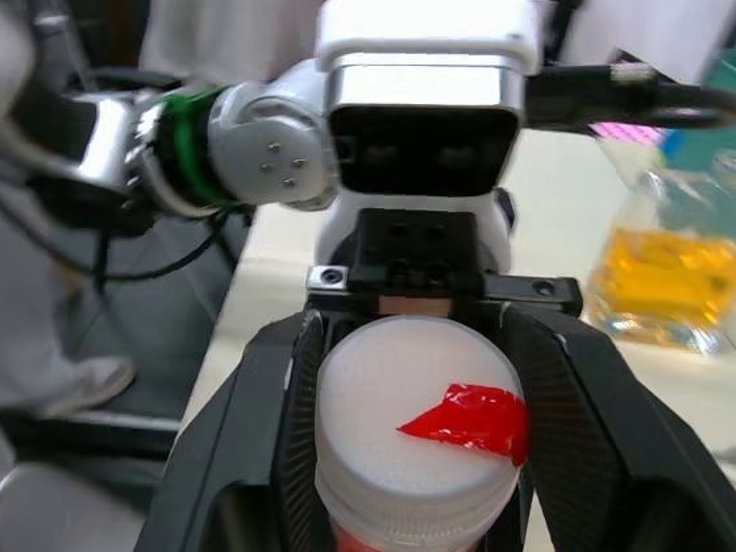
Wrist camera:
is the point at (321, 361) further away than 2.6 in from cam Yep.
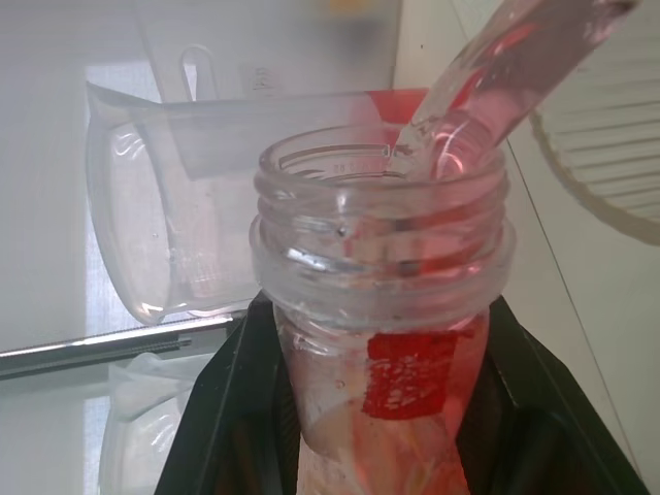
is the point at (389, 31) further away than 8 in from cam Yep.
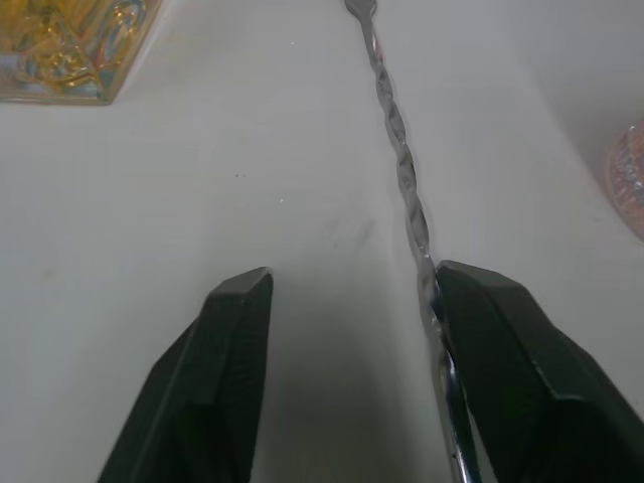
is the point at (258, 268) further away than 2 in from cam Yep.
